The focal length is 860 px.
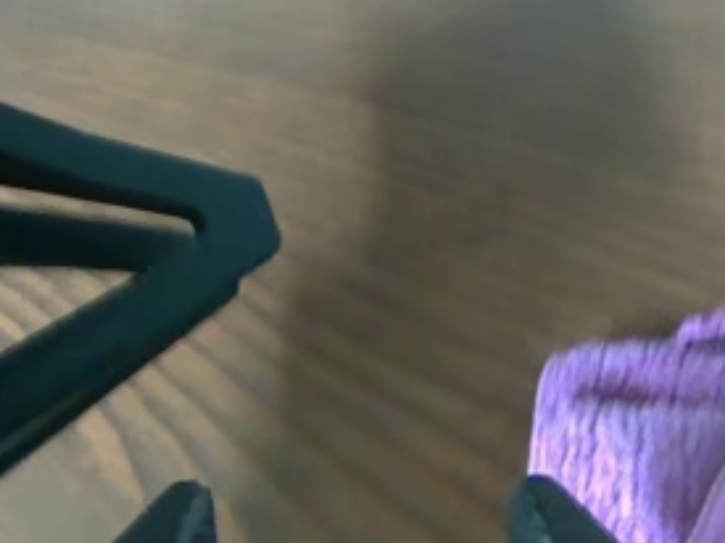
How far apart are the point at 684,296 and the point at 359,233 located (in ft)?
0.313

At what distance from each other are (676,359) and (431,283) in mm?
80

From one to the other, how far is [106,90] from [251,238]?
235mm

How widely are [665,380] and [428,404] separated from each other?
0.226 feet

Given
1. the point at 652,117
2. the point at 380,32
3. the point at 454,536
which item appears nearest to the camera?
the point at 454,536

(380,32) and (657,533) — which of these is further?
(380,32)

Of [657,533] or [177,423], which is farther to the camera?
[177,423]

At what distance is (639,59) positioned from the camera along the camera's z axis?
230 mm

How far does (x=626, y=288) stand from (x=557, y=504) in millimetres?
125

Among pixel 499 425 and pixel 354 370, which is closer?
pixel 499 425

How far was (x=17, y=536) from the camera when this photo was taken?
0.890ft

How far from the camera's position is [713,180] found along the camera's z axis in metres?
0.205

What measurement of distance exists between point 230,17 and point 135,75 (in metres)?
0.049

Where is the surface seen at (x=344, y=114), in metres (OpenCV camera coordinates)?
(-0.006, -0.052, 0.279)

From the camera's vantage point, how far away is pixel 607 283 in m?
0.207

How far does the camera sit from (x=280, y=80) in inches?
11.94

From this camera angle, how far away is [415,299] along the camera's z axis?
0.767 ft

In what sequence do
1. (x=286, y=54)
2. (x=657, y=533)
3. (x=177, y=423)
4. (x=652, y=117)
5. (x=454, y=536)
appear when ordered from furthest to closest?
(x=286, y=54)
(x=177, y=423)
(x=652, y=117)
(x=454, y=536)
(x=657, y=533)

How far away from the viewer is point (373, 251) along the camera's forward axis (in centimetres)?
24.8

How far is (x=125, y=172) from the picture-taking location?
141mm

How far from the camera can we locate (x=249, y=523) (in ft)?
0.754

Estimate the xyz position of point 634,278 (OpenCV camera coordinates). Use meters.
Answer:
(0.065, 0.001, 0.205)

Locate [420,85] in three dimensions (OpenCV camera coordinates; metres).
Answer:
(0.018, -0.059, 0.267)
